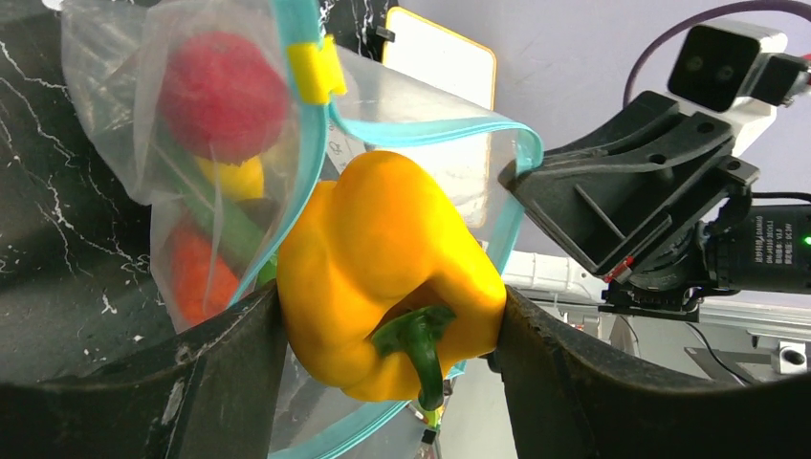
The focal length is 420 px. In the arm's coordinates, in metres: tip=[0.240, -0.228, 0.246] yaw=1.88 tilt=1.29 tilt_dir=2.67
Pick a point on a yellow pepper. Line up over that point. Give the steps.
Yellow pepper: pixel (392, 294)
Where the gripper would land: (29, 247)
Gap right in the picture ≈ -0.034 m, ignoring height (the point only appears right of the landing spot because of the viewpoint)
Gap up in the picture ≈ 0.007 m, ignoring height (the point only appears below the landing spot because of the viewpoint)
Picture right, in the arm's axes = (cos(yaw), sin(yaw)) = (cos(1.88), sin(1.88)) = (-0.304, 0.953)
Picture up, in the arm's axes = (-sin(yaw), cos(yaw)) = (-0.953, -0.304)
Move = gap right × picture right + gap up × picture up = -0.034 × (-0.304, 0.953) + 0.007 × (-0.953, -0.304) = (0.004, -0.035) m
Target = tip + move = (0.240, -0.228) + (0.004, -0.035) = (0.244, -0.263) m
Length of the move = √(0.004² + (-0.035)²) = 0.035 m
Lined up before the move (within 0.02 m)? 0.035 ≥ 0.02, so no
